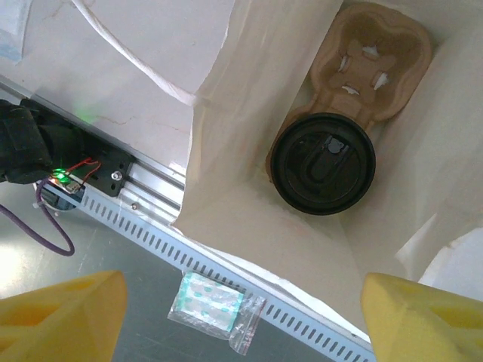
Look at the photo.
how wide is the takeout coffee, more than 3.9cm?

yep

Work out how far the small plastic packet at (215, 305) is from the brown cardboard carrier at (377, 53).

39cm

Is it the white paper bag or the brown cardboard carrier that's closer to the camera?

the white paper bag

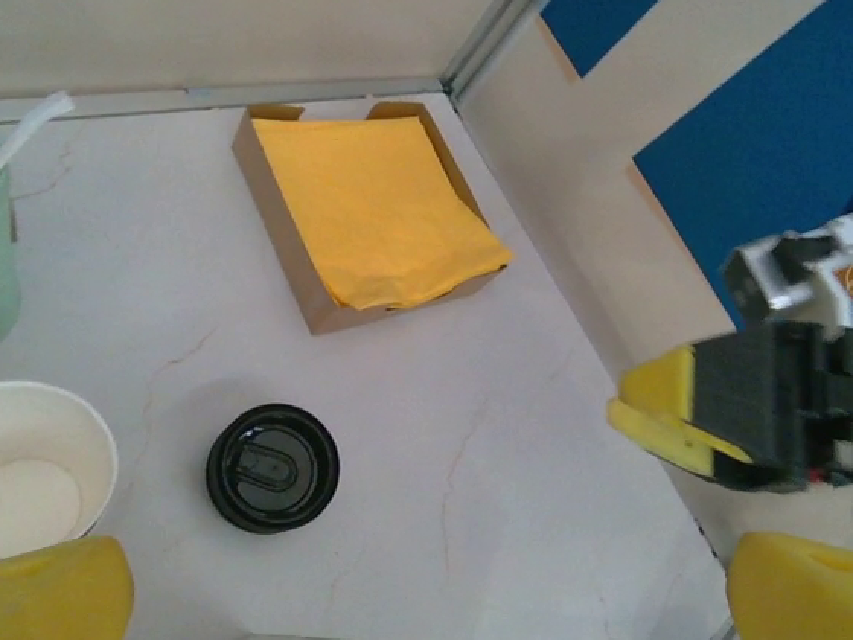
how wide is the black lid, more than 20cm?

nope

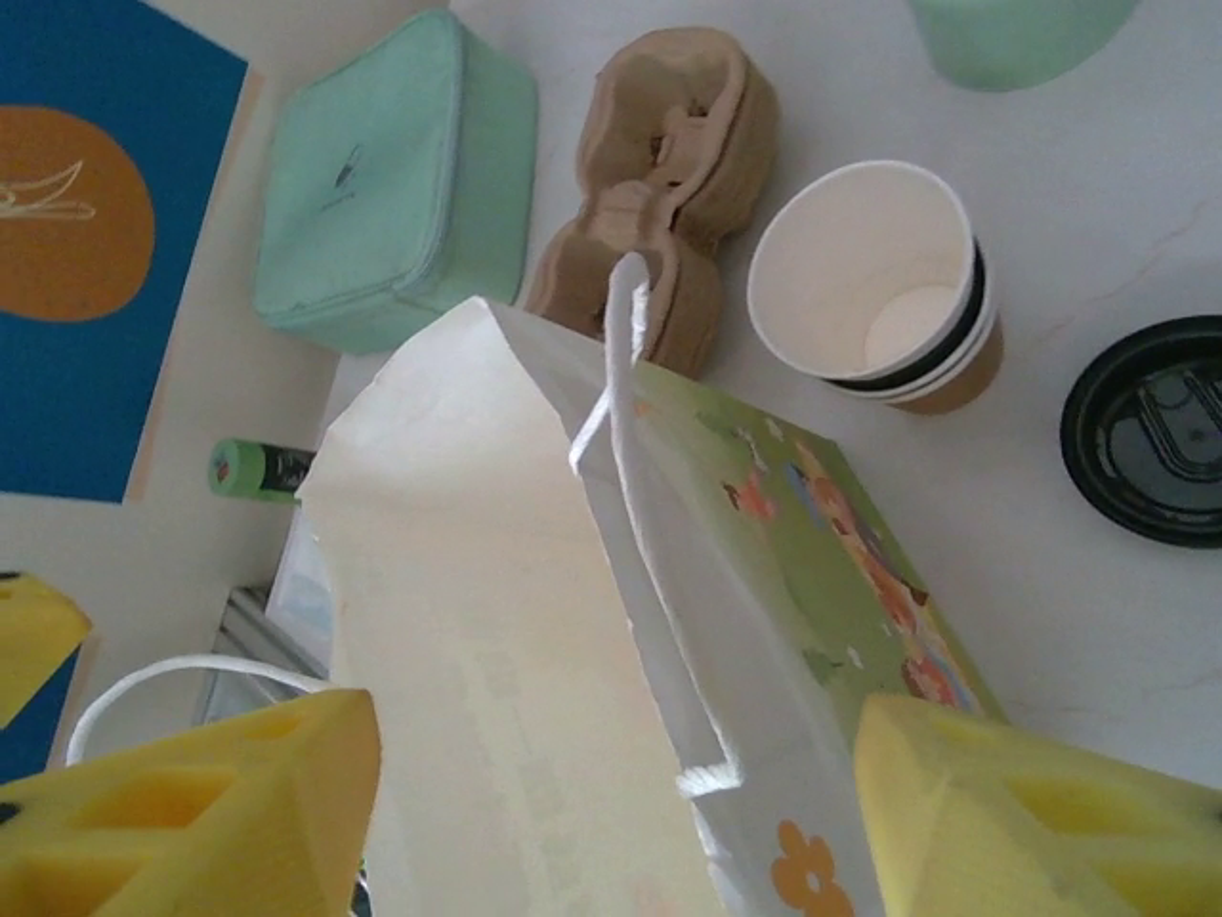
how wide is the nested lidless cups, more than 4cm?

yep

